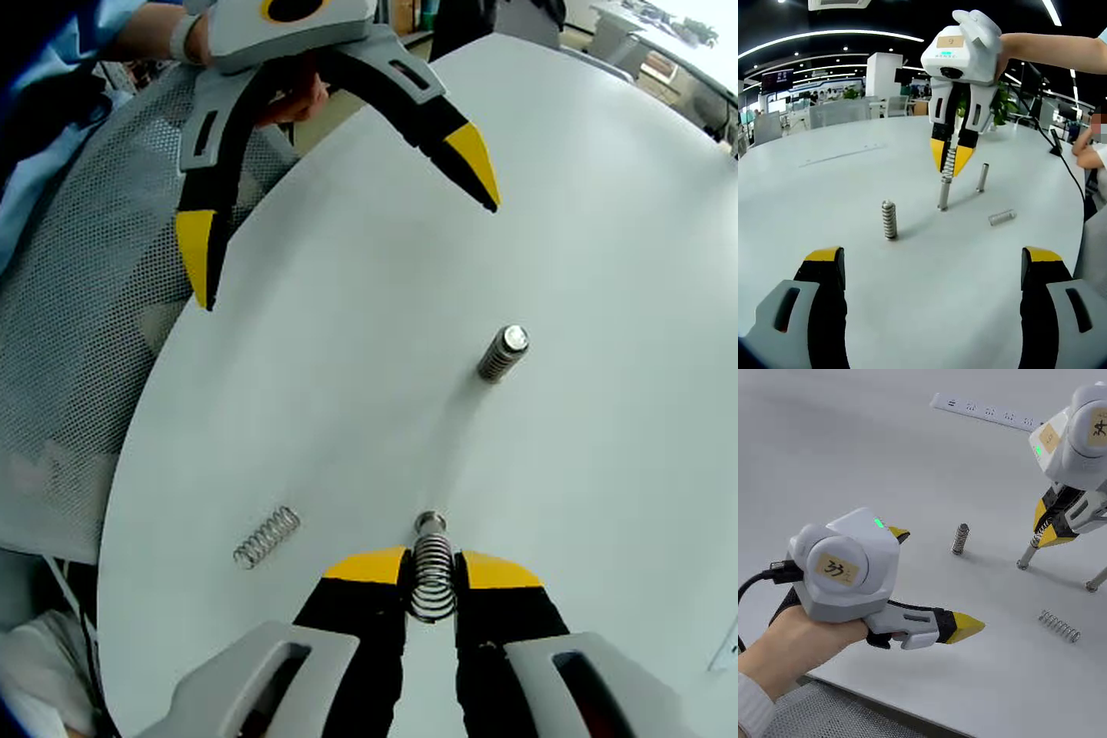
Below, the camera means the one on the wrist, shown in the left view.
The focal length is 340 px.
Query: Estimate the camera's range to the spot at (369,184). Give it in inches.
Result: 10 inches or so.
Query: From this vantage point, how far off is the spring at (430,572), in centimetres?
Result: Depth: 9 centimetres.
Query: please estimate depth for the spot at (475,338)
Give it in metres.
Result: It's roughly 0.20 metres from the lens.
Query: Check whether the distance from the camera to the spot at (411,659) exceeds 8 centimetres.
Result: Yes
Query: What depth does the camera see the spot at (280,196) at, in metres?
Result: 0.25 metres.
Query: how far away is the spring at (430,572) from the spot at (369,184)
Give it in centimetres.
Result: It's about 26 centimetres.
